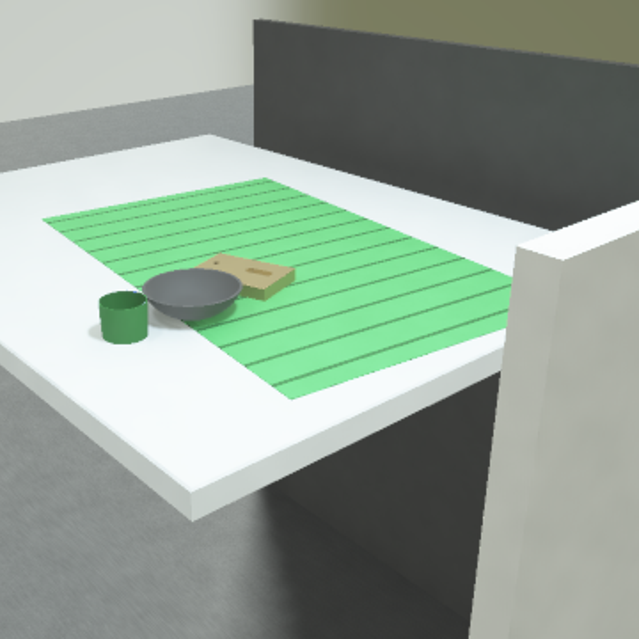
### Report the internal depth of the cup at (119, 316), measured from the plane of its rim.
Approximately 3 cm

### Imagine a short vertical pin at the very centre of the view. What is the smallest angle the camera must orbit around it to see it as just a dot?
Approximately 65°

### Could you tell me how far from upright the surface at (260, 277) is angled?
Approximately 88°

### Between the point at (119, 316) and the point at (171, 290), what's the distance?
Approximately 11 cm

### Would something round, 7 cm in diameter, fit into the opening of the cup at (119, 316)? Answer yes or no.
No

